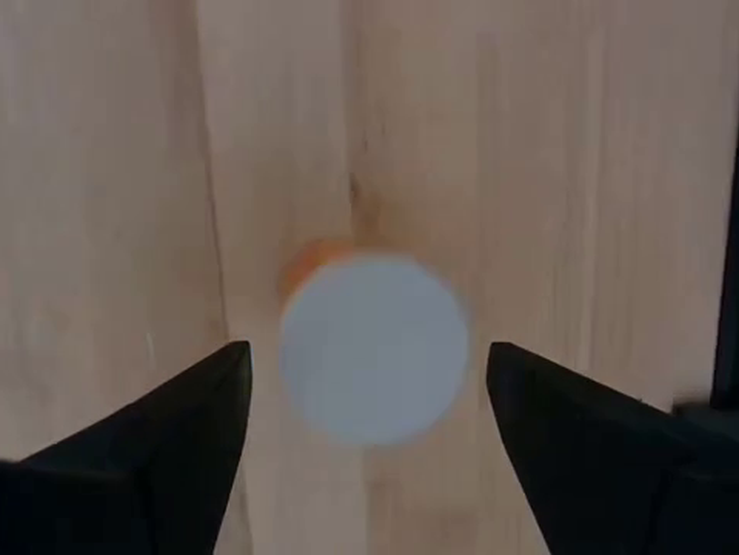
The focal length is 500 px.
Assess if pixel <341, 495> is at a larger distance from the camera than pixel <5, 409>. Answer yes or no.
yes
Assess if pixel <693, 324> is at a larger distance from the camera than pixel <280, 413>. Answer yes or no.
yes
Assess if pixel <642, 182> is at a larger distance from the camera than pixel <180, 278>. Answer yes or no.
yes
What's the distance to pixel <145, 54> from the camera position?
15.4 cm
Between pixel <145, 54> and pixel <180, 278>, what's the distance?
7.3 cm
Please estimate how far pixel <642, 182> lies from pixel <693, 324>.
6.6 cm
